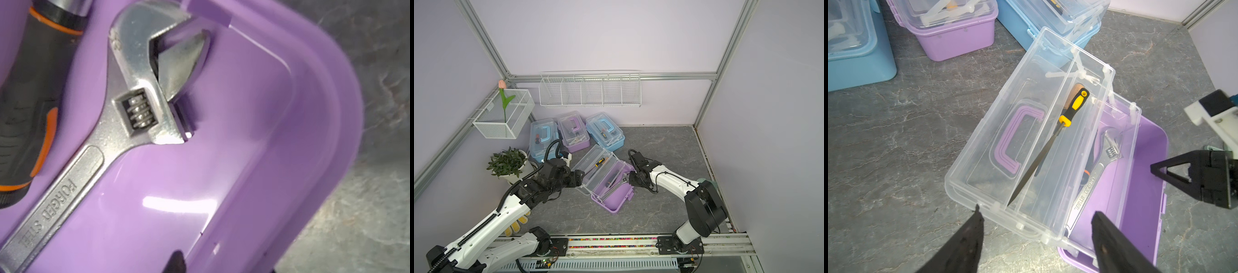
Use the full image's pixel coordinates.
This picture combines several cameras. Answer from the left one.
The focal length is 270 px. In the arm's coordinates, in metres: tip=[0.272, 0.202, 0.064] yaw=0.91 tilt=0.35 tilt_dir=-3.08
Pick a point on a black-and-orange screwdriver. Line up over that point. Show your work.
Black-and-orange screwdriver: at (14, 131)
Spot straight below the gripper: (216, 269)
Error right in the image ≈ -0.100 m
Error up in the image ≈ 0.036 m
Image right, in the arm's axes = (cos(yaw), sin(yaw)) = (cos(0.91), sin(0.91)) = (0.614, 0.790)
Image up, in the arm's axes = (-sin(yaw), cos(yaw)) = (-0.790, 0.614)
Move = error right * image right + error up * image up = -0.100 * (0.614, 0.790) + 0.036 * (-0.790, 0.614) = (-0.090, -0.057) m
Target = tip + move = (0.272, 0.202) + (-0.090, -0.057) = (0.182, 0.145) m
Length of the move = sqrt((-0.090)^2 + (-0.057)^2) = 0.107 m
Already lined up (within 0.02 m)? 0.107 >= 0.02, so no
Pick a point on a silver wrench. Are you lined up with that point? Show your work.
Silver wrench: at (96, 152)
Spot straight below the gripper: (216, 269)
Error right in the image ≈ -0.075 m
Error up in the image ≈ 0.022 m
Image right, in the arm's axes = (cos(yaw), sin(yaw)) = (cos(0.91), sin(0.91)) = (0.614, 0.790)
Image up, in the arm's axes = (-sin(yaw), cos(yaw)) = (-0.790, 0.614)
Move = error right * image right + error up * image up = -0.075 * (0.614, 0.790) + 0.022 * (-0.790, 0.614) = (-0.063, -0.046) m
Target = tip + move = (0.272, 0.202) + (-0.063, -0.046) = (0.209, 0.156) m
Length of the move = sqrt((-0.063)^2 + (-0.046)^2) = 0.078 m
Lined up (within 0.02 m)? 0.078 >= 0.02, so no
